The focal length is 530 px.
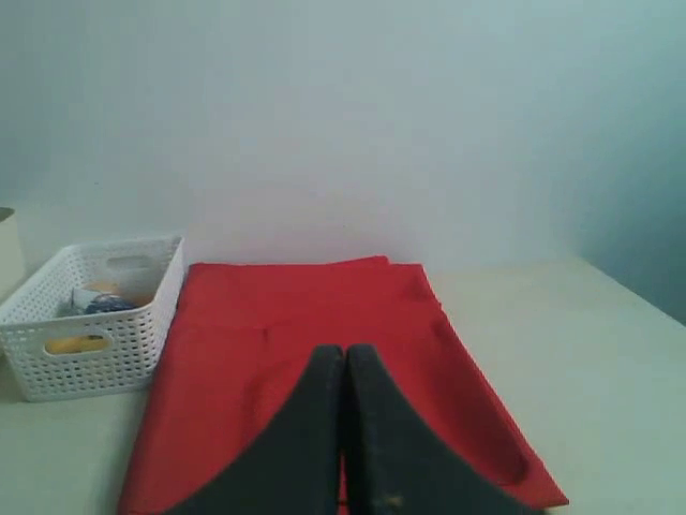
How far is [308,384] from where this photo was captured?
96mm

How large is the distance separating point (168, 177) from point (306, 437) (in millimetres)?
607

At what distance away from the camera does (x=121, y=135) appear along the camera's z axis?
2.026ft

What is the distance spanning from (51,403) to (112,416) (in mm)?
67

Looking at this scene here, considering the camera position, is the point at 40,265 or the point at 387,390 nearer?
the point at 387,390

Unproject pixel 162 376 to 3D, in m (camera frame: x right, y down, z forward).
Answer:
(-0.163, 0.127, 0.485)

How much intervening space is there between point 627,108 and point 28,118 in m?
0.72

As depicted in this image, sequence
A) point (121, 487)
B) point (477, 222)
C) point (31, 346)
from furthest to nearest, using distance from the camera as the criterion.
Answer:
point (477, 222), point (31, 346), point (121, 487)

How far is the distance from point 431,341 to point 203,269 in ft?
0.99

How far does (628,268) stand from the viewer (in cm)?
76.1

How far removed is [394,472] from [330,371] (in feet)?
0.11

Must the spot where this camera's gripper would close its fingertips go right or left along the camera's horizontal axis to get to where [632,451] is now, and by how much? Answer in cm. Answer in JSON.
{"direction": "right", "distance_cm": 22.5}

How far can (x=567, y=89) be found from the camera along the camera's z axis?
25.77 inches

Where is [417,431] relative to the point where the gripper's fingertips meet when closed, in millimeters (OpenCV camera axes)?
(10, -4, -39)

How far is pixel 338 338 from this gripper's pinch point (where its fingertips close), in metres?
0.44

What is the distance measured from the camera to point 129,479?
37.9 centimetres

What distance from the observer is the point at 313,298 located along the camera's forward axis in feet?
2.05

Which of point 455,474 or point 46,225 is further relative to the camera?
point 46,225

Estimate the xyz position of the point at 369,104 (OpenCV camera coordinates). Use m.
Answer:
(0.034, -0.158, 0.634)

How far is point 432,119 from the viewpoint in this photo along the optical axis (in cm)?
65.0

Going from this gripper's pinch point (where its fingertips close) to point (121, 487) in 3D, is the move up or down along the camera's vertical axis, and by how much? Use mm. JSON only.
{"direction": "down", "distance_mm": 151}

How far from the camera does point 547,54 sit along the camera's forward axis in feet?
2.09

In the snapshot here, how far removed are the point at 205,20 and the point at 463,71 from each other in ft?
0.99

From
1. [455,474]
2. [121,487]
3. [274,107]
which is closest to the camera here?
[455,474]

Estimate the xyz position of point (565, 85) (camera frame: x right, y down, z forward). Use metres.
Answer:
(0.274, -0.185, 0.652)

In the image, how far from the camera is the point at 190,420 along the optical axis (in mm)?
435

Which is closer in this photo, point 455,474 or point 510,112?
point 455,474
